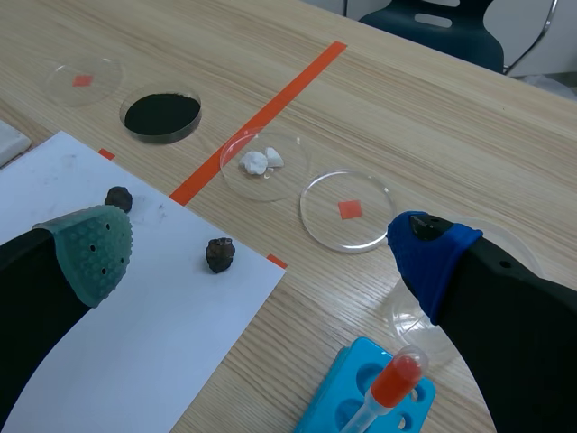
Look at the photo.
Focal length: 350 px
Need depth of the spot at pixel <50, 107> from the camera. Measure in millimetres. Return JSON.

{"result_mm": 400}

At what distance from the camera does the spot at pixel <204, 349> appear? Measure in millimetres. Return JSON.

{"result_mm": 266}

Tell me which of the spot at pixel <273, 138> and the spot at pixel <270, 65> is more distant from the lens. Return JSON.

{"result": "spot at pixel <270, 65>"}

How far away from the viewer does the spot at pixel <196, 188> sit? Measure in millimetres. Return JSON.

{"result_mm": 346}

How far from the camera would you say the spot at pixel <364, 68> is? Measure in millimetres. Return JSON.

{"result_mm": 456}

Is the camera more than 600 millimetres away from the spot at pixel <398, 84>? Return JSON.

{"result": false}

